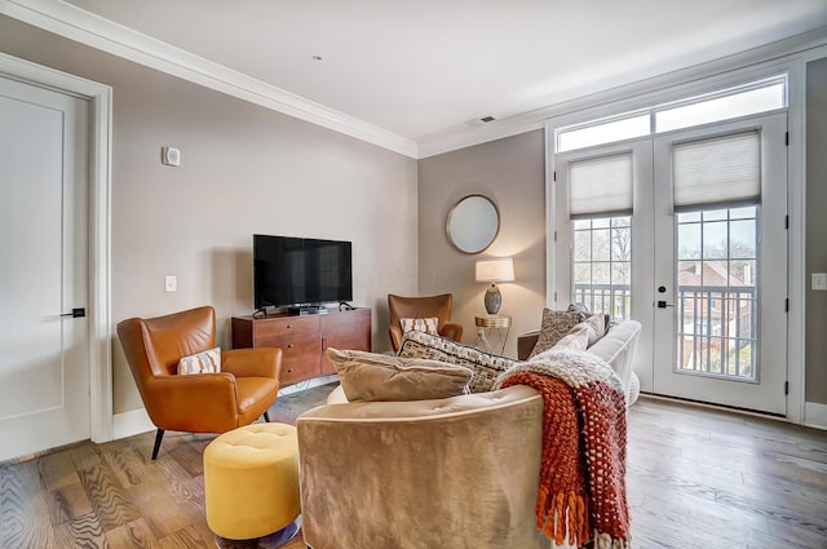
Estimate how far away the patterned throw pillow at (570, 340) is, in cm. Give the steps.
Edge pixels: (554, 351), (585, 323)
Actual size ~ 20.1 cm
Size in pixels = sqrt((585 - 554)**2 + (351 - 323)**2) = 42 px
Focal length ~ 380 px
Depth = focal length * actual size / size in pixels = 380 * 20.1 / 42 = 181.9 cm
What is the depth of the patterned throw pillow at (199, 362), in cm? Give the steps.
Edge pixels: (178, 362), (221, 360)
Actual size ~ 28.9 cm
Size in pixels = sqrt((221 - 178)**2 + (362 - 360)**2) = 43 px
Depth = focal length * actual size / size in pixels = 380 * 28.9 / 43 = 255.4 cm
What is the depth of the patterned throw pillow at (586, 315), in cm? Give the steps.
Edge pixels: (568, 306), (613, 325)
Actual size ~ 36.0 cm
Size in pixels = sqrt((613 - 568)**2 + (325 - 306)**2) = 49 px
Depth = focal length * actual size / size in pixels = 380 * 36.0 / 49 = 279.2 cm
